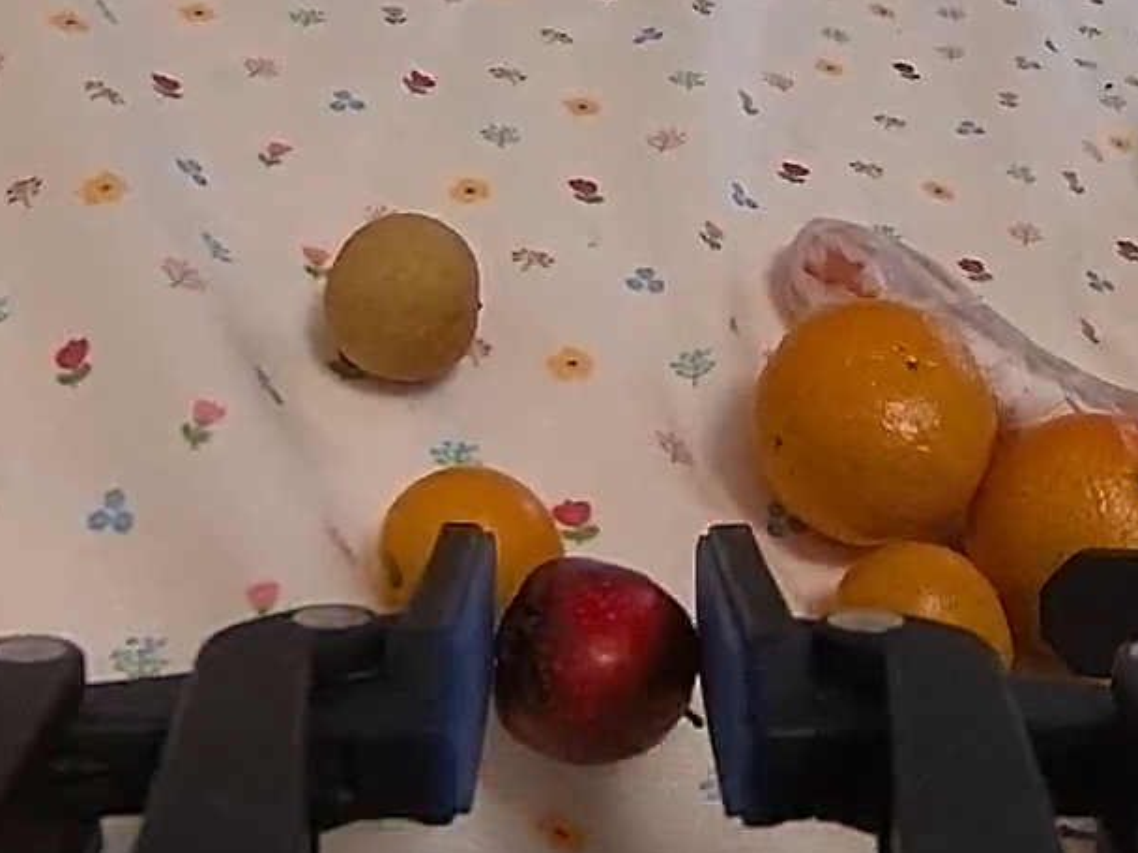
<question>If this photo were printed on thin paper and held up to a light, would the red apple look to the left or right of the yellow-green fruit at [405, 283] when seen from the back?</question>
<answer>left</answer>
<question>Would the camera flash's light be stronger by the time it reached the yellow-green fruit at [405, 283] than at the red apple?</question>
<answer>no</answer>
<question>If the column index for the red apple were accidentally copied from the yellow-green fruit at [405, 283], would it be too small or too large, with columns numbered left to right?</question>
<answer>too small</answer>
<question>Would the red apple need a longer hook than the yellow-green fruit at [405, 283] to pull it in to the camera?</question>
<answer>no</answer>
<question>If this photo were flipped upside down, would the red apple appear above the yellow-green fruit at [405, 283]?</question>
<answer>yes</answer>
